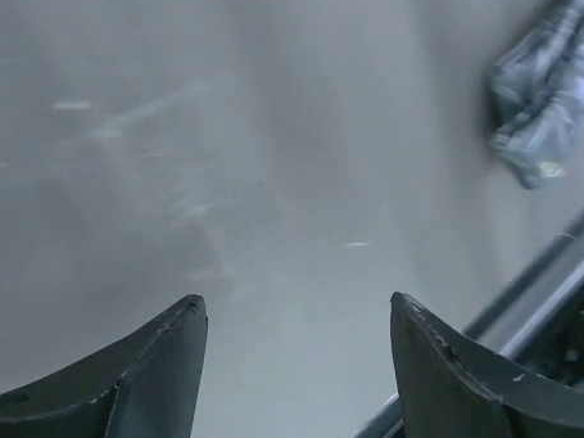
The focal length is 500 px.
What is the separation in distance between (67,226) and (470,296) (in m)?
0.225

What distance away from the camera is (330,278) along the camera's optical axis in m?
0.222

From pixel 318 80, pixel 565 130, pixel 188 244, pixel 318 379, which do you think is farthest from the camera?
pixel 565 130

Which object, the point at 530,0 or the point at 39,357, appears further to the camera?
the point at 530,0

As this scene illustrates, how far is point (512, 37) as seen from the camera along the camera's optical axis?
277 millimetres

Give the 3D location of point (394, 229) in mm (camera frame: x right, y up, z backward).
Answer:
(50, -5, -242)

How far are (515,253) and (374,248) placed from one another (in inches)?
5.02

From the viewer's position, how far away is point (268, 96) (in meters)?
0.192

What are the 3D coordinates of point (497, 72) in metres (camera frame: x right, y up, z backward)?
(0.106, 0.075, -0.261)

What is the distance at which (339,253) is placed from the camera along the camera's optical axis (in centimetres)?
22.4

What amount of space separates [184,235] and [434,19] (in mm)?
157

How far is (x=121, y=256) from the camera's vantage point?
0.166 m

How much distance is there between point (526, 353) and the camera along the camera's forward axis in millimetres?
326

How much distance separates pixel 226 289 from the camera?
0.631 ft

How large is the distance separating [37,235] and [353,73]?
138 mm

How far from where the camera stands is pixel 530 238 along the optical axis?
321 millimetres

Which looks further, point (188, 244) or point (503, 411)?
point (188, 244)

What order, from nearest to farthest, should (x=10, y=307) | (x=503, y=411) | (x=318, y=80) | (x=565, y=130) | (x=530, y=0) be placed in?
(x=503, y=411), (x=10, y=307), (x=318, y=80), (x=565, y=130), (x=530, y=0)

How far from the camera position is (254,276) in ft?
0.652

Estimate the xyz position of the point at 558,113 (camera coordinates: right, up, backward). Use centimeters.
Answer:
(13.2, 5.2, -24.8)

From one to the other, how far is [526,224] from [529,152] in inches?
3.36

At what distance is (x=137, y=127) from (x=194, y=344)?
0.074 metres

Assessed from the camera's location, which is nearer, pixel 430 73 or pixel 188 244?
pixel 188 244
